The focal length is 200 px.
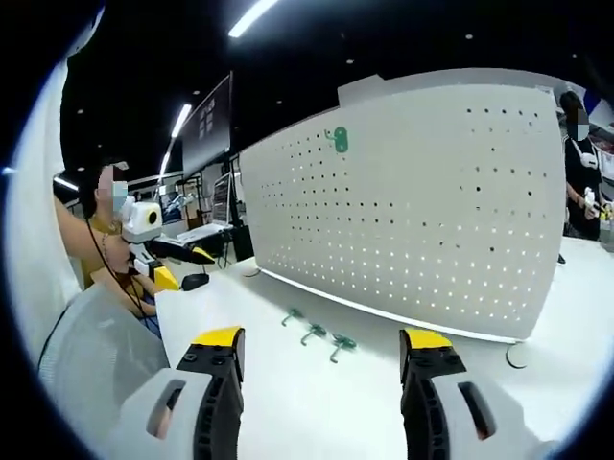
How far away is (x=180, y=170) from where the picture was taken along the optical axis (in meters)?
4.596

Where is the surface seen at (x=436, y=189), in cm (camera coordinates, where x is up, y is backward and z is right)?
(6.2, -23.3, 15.8)

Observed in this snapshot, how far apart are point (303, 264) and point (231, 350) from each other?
38.2 cm

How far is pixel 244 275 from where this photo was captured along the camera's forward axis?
601mm

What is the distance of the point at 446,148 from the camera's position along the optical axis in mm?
206

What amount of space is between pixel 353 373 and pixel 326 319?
13.8 centimetres

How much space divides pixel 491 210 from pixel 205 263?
459 mm

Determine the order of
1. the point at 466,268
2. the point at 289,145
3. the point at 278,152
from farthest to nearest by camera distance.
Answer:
the point at 278,152
the point at 289,145
the point at 466,268

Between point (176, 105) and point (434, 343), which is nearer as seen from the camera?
point (434, 343)

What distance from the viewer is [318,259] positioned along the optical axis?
42.3cm

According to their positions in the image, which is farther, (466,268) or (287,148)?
(287,148)

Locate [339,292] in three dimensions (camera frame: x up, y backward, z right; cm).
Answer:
(-11.9, -41.0, 4.3)

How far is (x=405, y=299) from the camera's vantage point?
30.7 centimetres

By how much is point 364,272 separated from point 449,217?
178mm

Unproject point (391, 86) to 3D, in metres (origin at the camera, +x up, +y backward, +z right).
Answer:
(2.119, -2.168, 1.043)

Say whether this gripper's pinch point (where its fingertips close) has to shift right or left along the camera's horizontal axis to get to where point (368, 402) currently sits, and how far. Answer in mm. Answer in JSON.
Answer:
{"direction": "right", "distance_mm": 49}

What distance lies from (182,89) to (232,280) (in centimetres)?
298.9

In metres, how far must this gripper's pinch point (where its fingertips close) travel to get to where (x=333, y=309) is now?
0.278

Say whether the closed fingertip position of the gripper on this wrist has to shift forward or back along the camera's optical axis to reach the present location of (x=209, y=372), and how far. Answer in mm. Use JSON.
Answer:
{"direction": "back", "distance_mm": 68}

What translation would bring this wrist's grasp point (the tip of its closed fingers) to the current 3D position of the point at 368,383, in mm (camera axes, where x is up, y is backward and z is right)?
(-136, -78, 54)

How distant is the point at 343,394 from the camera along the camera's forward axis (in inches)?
7.69

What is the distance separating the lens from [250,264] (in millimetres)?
690

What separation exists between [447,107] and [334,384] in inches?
15.41

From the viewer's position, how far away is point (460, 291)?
0.238m

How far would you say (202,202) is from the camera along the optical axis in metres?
3.812

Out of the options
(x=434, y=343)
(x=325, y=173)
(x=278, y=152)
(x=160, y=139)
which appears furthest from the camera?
(x=160, y=139)

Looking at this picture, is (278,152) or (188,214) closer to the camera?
(278,152)
